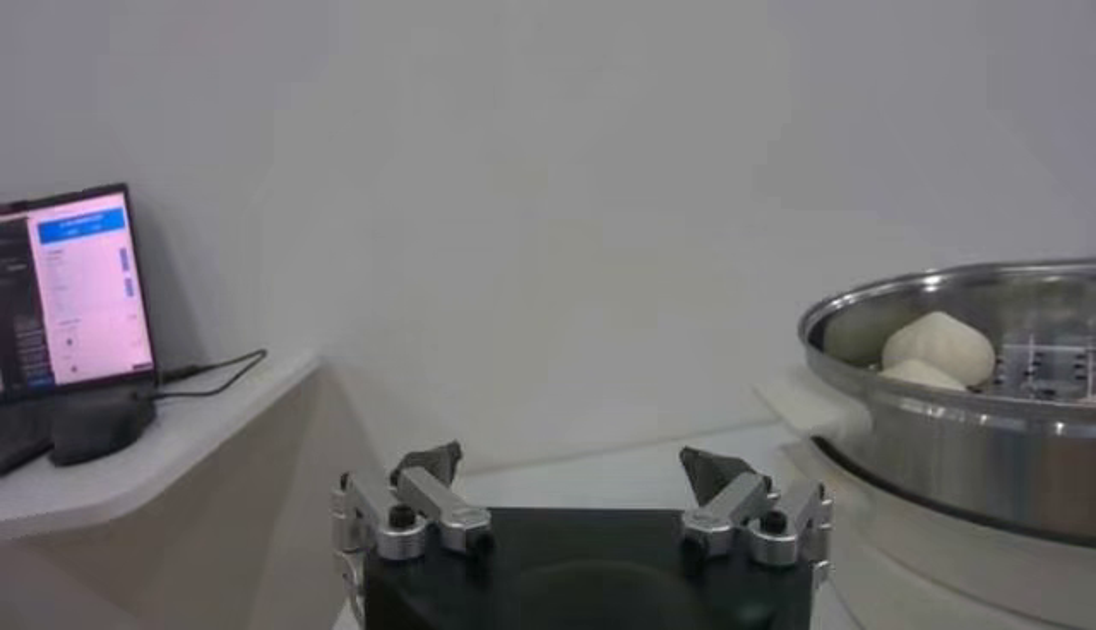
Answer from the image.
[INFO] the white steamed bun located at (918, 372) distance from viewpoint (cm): 43
